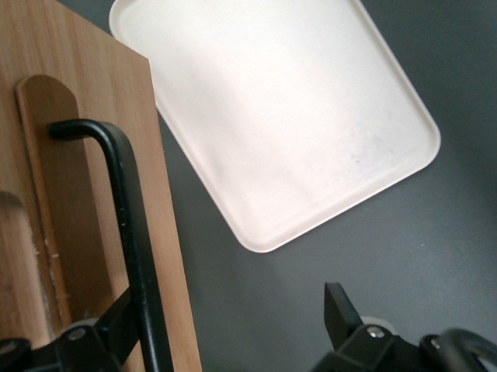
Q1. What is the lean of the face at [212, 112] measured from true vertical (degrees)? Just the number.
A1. 89

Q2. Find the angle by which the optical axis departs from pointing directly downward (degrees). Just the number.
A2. 14

